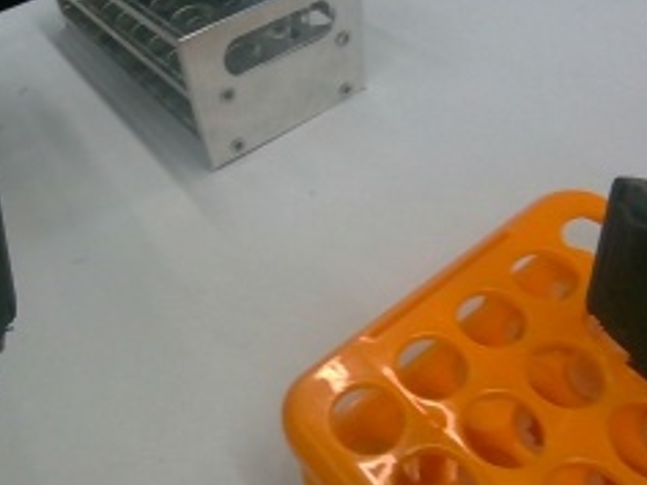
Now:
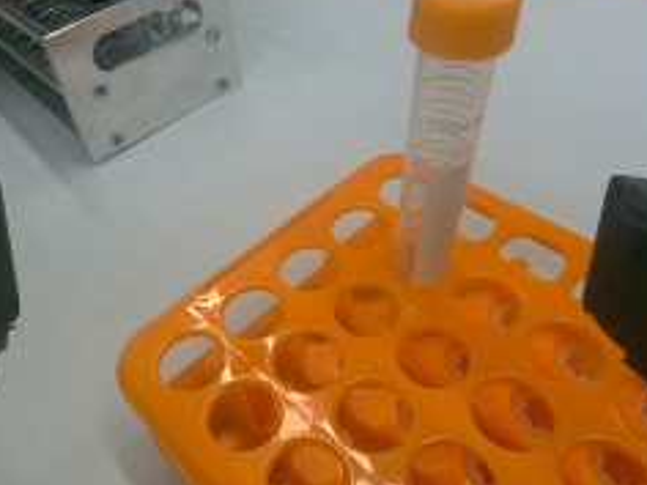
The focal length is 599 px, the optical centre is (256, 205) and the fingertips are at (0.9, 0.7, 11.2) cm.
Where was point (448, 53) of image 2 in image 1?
out of view
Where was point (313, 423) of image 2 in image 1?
out of view
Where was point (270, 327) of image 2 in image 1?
[443, 377]
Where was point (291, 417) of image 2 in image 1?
out of view
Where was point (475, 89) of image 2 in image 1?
out of view
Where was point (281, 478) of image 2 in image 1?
out of view
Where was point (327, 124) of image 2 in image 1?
[463, 140]
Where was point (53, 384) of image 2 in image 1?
[184, 408]
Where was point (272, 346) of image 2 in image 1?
[459, 408]
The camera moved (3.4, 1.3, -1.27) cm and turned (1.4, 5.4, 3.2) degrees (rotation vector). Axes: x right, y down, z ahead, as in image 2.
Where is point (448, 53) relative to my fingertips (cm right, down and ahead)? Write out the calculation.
In image 1: out of view, so can't triangulate
Estimated depth ~ 11.8 cm
Right of the camera = (x - centre x) * depth / focal length = (448 - 256) * 11.8 / 599 = 3.8 cm
Down from the camera = (y - centre y) * depth / focal length = (53 - 205) * 11.8 / 599 = -3.0 cm
Offset = (right, down, depth) - fingertips = (3.8, -3.0, 11.8) - (0.9, 0.7, 11.2) = (2.9, -3.7, 0.6) cm
Would the fingertips close on that exact spot? no
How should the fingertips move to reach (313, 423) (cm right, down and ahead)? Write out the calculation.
In image 1: out of view, so can't triangulate
Estimated depth ~ 14.3 cm
Right of the camera = (x - centre x) * depth / focal length = (313 - 256) * 14.3 / 599 = 1.4 cm
Down from the camera = (y - centre y) * depth / focal length = (423 - 205) * 14.3 / 599 = 5.2 cm
Offset = (right, down, depth) - fingertips = (1.4, 5.2, 14.3) - (0.9, 0.7, 11.2) = (0.5, 4.5, 3.1) cm
Would the fingertips close on that exact spot? no
